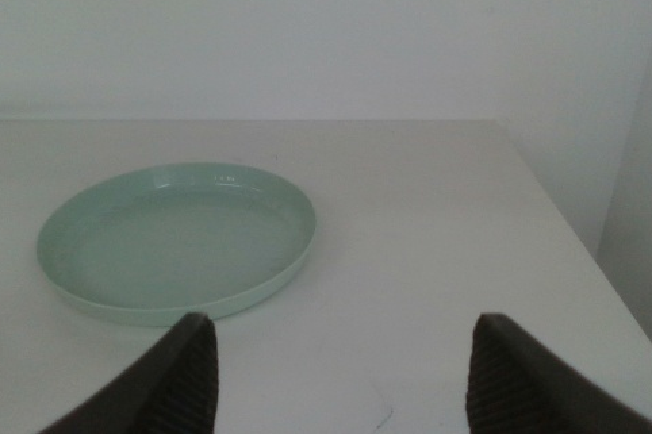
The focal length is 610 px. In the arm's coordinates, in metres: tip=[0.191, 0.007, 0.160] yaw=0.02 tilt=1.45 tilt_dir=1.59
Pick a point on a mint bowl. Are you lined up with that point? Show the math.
Mint bowl: pixel (176, 241)
Spot straight below the gripper: below the image
Error right in the image ≈ -0.107 m
Error up in the image ≈ 0.287 m
Image right, in the arm's axes = (cos(yaw), sin(yaw)) = (cos(0.02), sin(0.02)) = (1.000, 0.020)
Image up, in the arm's axes = (-sin(yaw), cos(yaw)) = (-0.020, 1.000)
Move = error right * image right + error up * image up = -0.107 * (1.000, 0.020) + 0.287 * (-0.020, 1.000) = (-0.113, 0.285) m
Target = tip + move = (0.191, 0.007) + (-0.113, 0.285) = (0.078, 0.292) m
Distance to move = sqrt((-0.113)^2 + 0.285^2) = 0.307 m
Lined up (within 0.02 m)? 0.307 >= 0.02, so no
